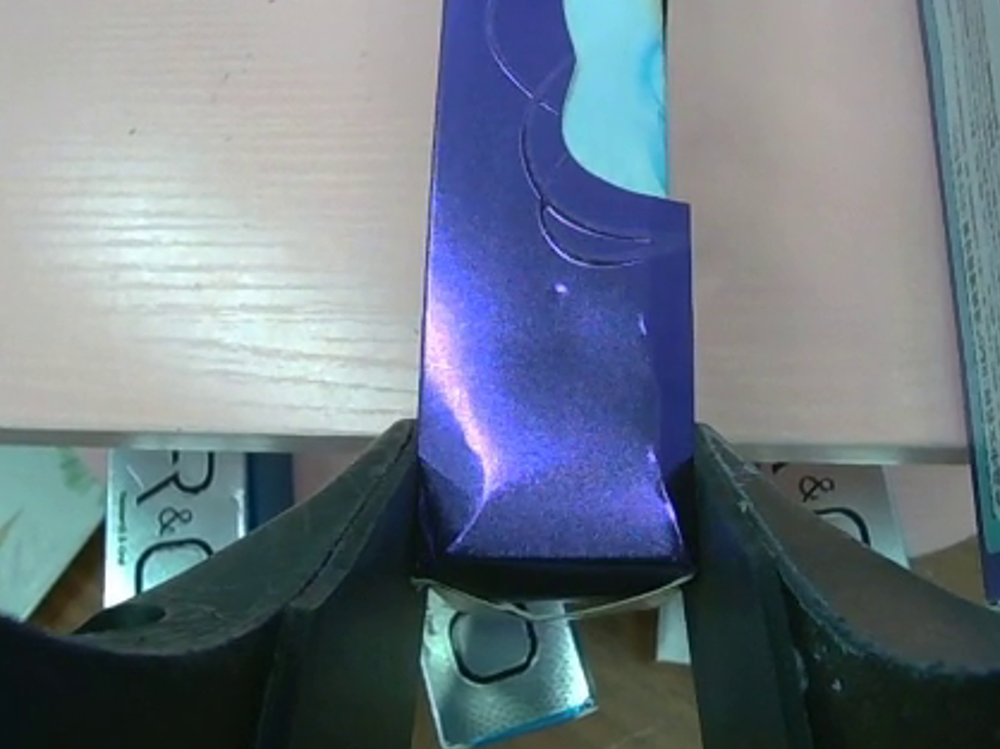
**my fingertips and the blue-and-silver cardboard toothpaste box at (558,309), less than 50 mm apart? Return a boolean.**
true

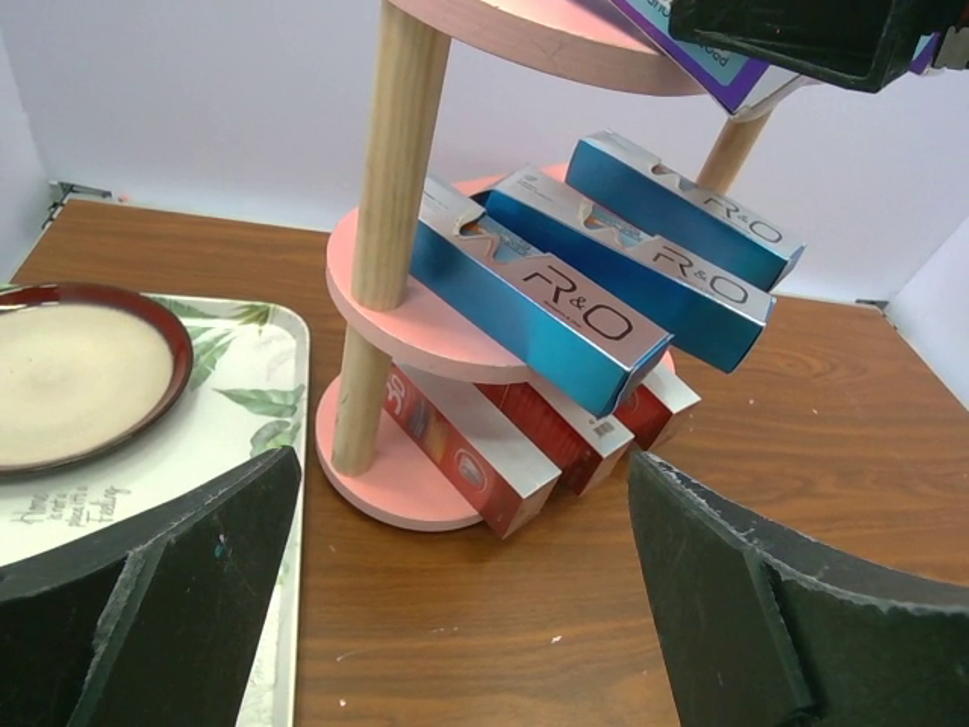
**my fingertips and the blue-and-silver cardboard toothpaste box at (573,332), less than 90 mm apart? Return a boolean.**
false

